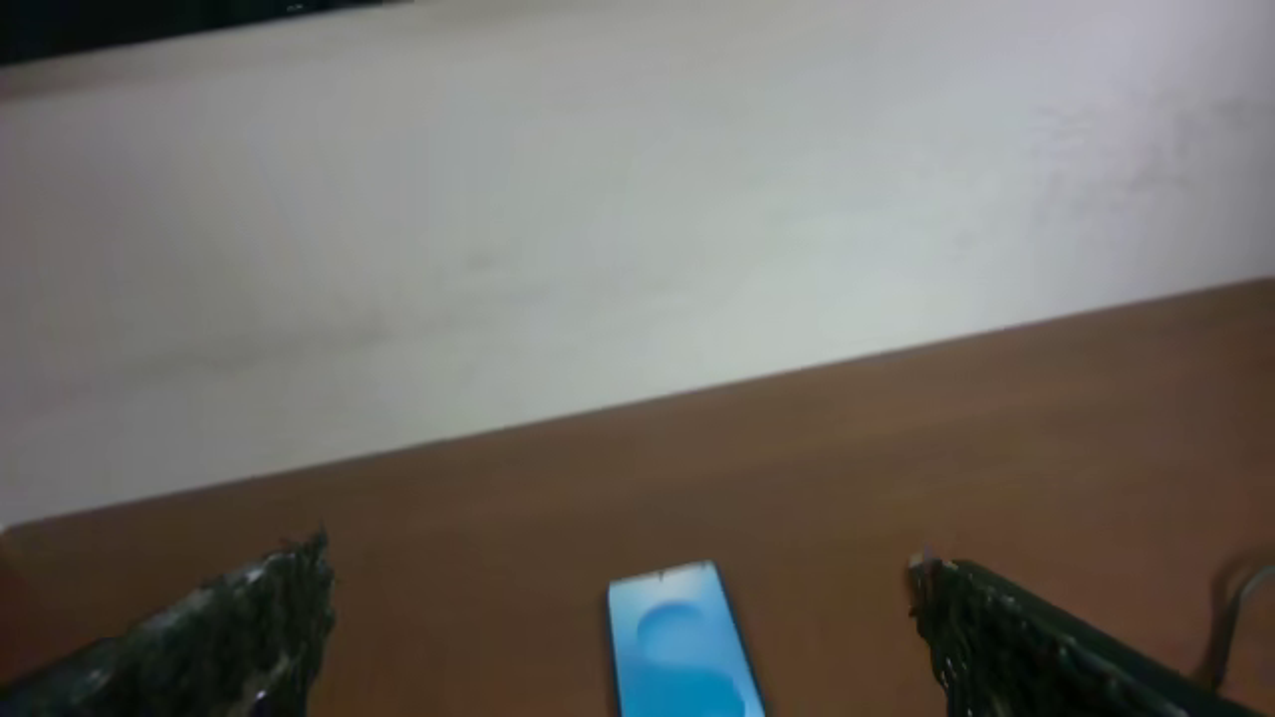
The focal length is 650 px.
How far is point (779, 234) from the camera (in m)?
0.610
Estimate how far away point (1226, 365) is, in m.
0.557
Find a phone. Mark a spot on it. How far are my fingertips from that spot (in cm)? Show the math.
Where the fingertips would meet: at (632, 588), depth: about 9.5 cm
Phone: at (684, 676), depth: about 36.5 cm
Forward = object depth - fingertip depth = 36.5 - 9.5 = 27.0 cm
Right of the fingertips: about 2.7 cm
Down from the fingertips: about 14.6 cm
Total distance = sqrt(forward^2 + right^2 + down^2) = sqrt(27.0^2 + 2.7^2 + 14.6^2) = 30.8 cm
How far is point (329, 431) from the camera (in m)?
0.638
